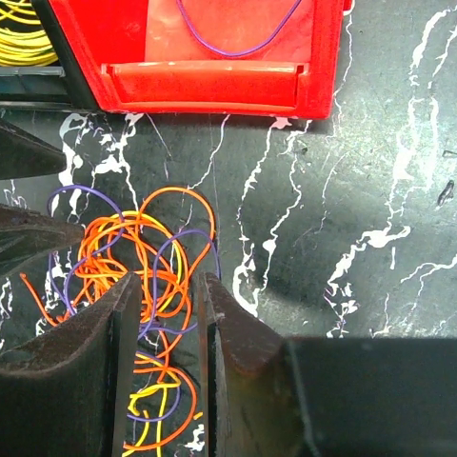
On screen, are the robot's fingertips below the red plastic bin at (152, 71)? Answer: Yes
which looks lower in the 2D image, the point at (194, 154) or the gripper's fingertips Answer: The gripper's fingertips
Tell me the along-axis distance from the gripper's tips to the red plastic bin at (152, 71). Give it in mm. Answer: 105 millimeters
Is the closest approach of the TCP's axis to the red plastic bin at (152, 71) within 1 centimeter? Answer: No
